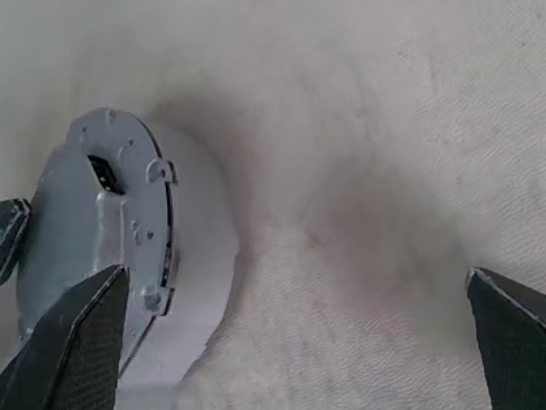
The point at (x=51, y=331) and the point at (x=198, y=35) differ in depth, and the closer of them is the point at (x=51, y=331).
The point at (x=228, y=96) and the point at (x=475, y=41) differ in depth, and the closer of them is the point at (x=475, y=41).
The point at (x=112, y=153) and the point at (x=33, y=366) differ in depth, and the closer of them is the point at (x=33, y=366).
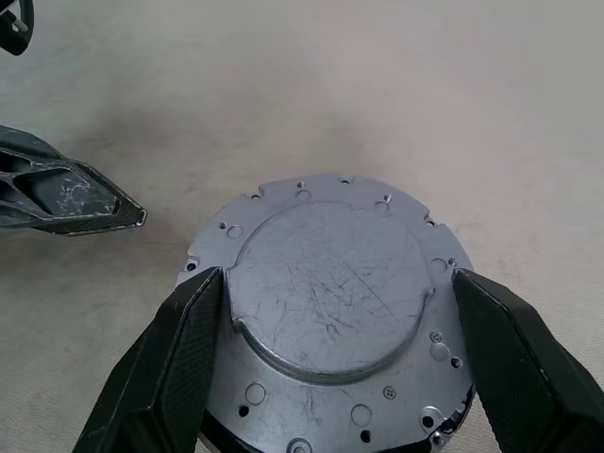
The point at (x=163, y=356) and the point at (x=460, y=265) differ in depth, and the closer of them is the point at (x=163, y=356).
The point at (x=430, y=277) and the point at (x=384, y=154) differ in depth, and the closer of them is the point at (x=430, y=277).
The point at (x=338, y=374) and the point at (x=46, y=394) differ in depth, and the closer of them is the point at (x=338, y=374).
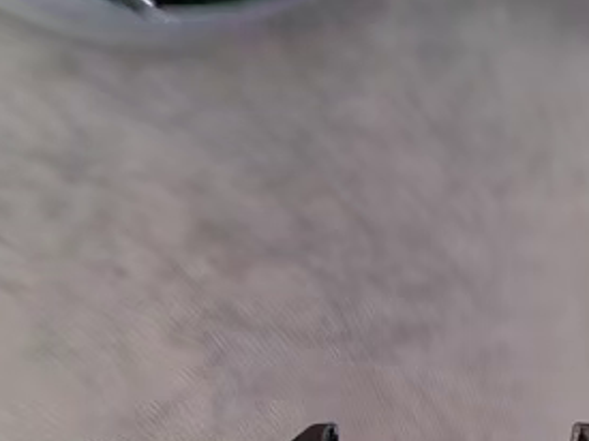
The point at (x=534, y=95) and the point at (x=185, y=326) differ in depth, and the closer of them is the point at (x=185, y=326).
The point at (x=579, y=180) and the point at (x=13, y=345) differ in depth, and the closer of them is the point at (x=13, y=345).
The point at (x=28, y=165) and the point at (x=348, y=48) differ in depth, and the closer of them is the point at (x=28, y=165).
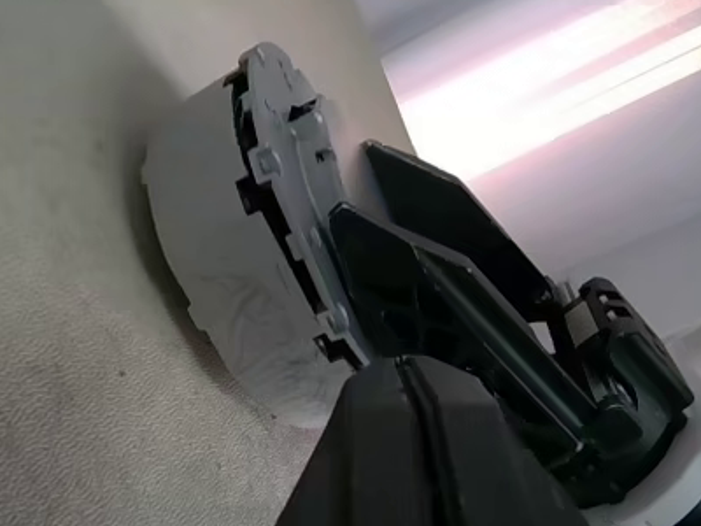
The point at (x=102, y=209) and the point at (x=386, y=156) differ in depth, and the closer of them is the point at (x=102, y=209).
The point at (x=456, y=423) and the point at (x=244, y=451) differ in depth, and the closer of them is the point at (x=456, y=423).
